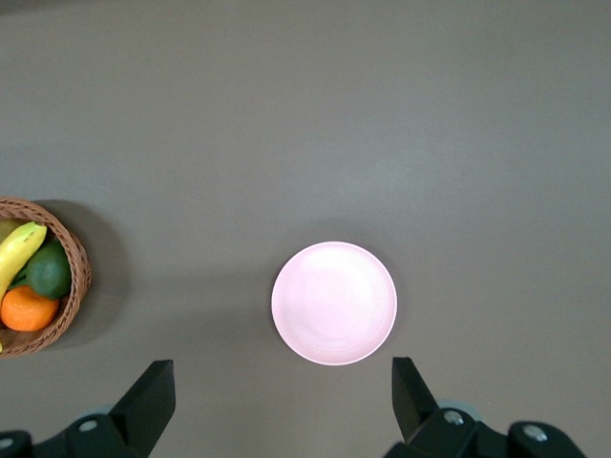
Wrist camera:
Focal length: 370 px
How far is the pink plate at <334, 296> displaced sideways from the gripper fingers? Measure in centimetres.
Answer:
5.8 centimetres right
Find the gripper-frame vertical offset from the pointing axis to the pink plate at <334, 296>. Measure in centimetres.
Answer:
9.6 centimetres down
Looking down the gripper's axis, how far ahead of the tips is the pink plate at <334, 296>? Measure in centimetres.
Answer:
42.3 centimetres
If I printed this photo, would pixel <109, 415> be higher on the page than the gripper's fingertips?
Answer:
no
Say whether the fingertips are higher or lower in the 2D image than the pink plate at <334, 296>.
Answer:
lower
